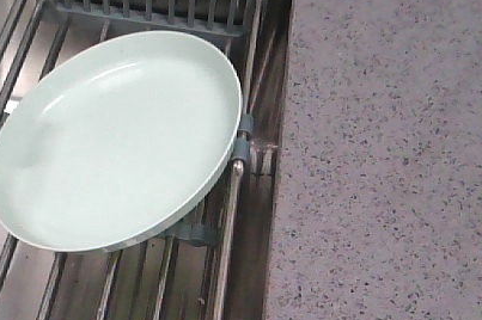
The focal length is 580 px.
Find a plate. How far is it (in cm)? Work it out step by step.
Position in the image: (117, 143)
Edge pixels: (12, 233), (222, 54)
Apparent size = √((222 - 12)² + (233 - 54)²) = 276 px
True size ≈ 18.1 cm
Distance from the camera = focal length · true size / apparent size = 580 · 18.1 / 276 = 38.0 cm
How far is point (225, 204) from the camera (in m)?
0.355
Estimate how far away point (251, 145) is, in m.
0.382
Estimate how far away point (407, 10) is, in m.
0.422
